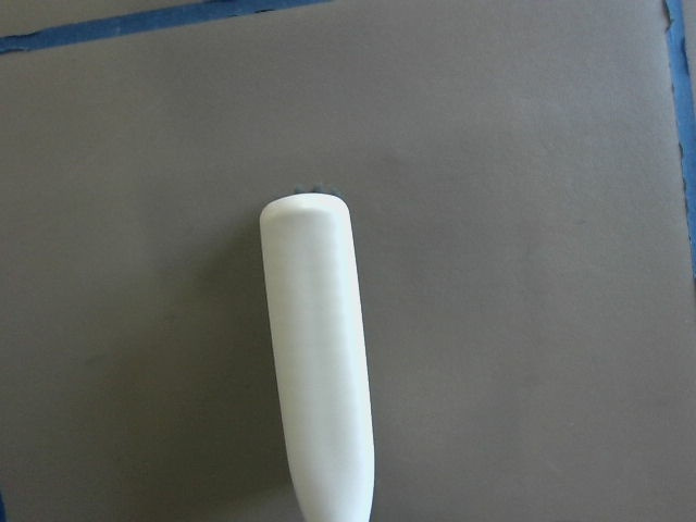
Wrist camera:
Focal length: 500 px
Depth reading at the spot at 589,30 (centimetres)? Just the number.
26.6
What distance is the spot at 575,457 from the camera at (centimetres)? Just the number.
28.3
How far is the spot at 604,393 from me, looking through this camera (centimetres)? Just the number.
28.1
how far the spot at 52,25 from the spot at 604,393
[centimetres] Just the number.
35.9
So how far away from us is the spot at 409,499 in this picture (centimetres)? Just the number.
28.4
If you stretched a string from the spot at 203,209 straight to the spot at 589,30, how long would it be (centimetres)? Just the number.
22.7
